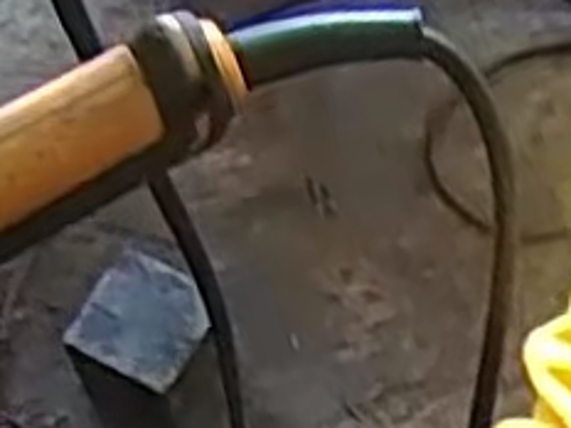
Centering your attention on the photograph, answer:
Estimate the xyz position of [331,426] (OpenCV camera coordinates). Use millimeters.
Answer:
(38, 177, 1281)

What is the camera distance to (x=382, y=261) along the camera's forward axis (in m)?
1.358

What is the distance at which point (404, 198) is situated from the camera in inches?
53.89

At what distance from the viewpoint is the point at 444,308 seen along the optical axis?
52.57 inches

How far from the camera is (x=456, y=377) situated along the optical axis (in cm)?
130.5

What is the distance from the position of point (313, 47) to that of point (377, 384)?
0.929 metres

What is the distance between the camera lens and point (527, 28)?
1437mm

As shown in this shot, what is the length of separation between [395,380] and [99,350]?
25.5 centimetres

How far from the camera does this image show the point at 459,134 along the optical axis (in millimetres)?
1368

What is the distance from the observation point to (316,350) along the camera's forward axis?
1.316m

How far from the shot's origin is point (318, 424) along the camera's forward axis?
128.2 cm

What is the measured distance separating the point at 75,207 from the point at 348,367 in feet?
3.063

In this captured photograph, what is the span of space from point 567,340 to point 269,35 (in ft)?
0.346

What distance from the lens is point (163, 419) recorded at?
1.275 metres

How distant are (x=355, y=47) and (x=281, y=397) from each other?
92.2cm

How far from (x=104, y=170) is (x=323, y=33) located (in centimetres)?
6.5

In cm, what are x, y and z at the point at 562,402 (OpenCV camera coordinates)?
(6.3, 4.3, 34.7)

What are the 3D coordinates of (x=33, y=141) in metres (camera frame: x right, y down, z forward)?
(-0.060, -0.017, 0.374)
